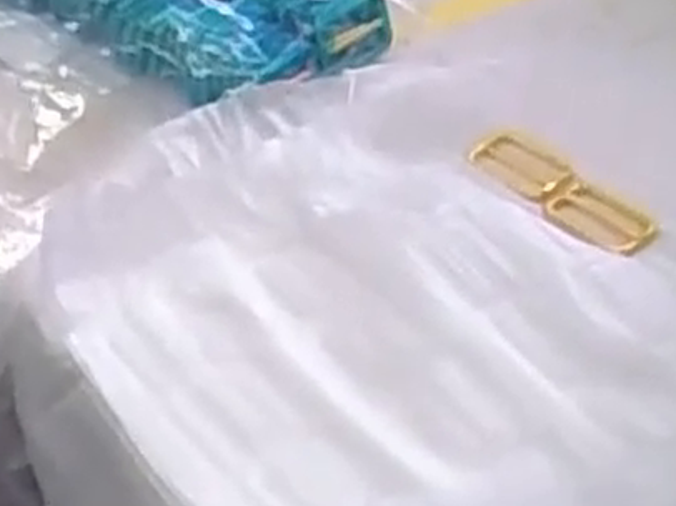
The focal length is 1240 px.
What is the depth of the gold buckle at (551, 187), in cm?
53.4
